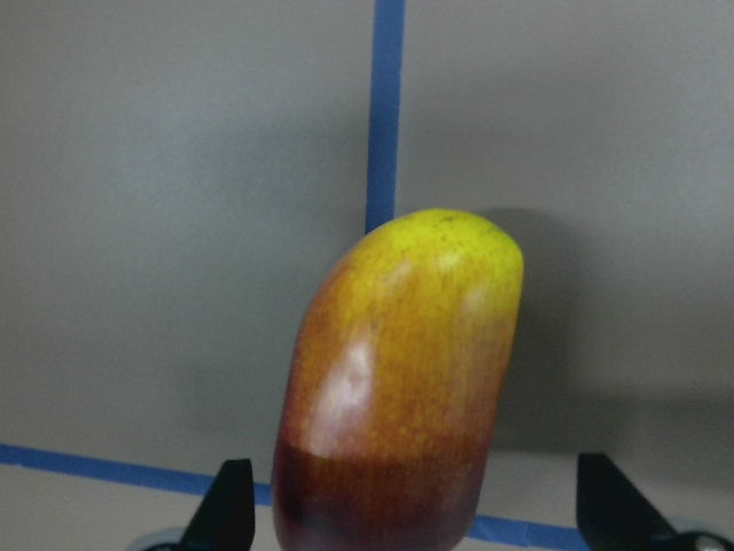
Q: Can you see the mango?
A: Yes.
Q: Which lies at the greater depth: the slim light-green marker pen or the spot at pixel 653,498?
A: Slim light-green marker pen not found.
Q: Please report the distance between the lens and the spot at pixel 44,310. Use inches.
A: 8.3
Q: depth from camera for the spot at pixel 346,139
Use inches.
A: 6.9
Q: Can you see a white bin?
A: No.
